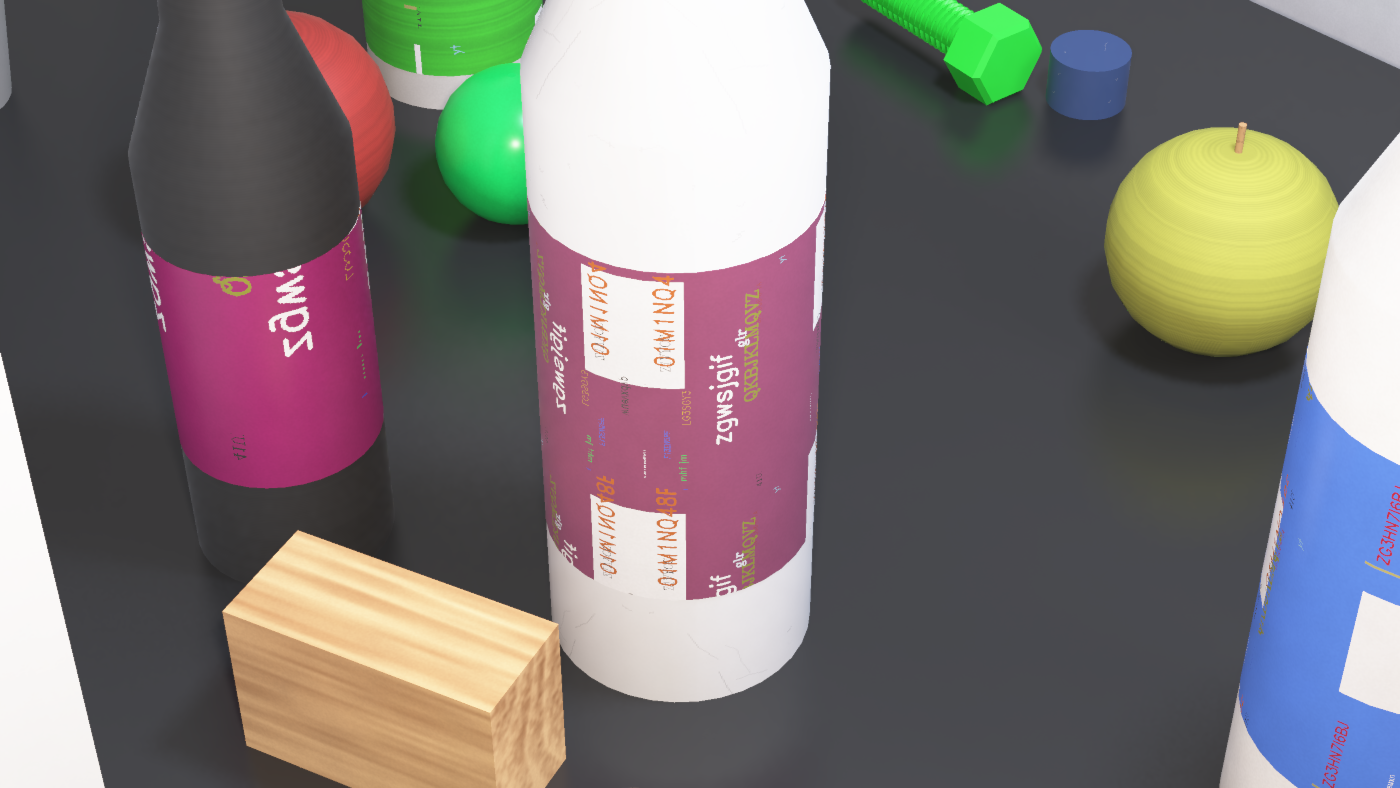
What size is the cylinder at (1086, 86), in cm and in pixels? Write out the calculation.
Physical size ≈ 3.6 cm
Edges: (1083, 119), (1093, 30)
Size in the image = √((1093 - 1083)² + (119 - 30)²) = 90 px
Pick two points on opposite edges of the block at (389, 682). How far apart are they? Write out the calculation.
Physical size ≈ 9.7 cm
Edges: (224, 622), (564, 745)
Size in the image = √((564 - 224)² + (745 - 622)²) = 362 px
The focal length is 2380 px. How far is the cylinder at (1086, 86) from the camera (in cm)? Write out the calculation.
Distance from the camera = focal length · physical size / size in the image = 2380 · 3.6 / 90 = 95.2 cm
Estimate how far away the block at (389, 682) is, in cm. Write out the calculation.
Distance from the camera = focal length · physical size / size in the image = 2380 · 9.7 / 362 = 63.8 cm
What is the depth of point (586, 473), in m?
0.63
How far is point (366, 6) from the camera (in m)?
0.90
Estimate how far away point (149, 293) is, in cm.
82.0
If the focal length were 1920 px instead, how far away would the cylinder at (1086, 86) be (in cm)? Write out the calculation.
Distance from the camera = focal length · physical size / size in the image = 1920 · 3.6 / 90 = 76.8 cm
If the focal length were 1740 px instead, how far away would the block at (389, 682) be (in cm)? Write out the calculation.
Distance from the camera = focal length · physical size / size in the image = 1740 · 9.7 / 362 = 46.6 cm
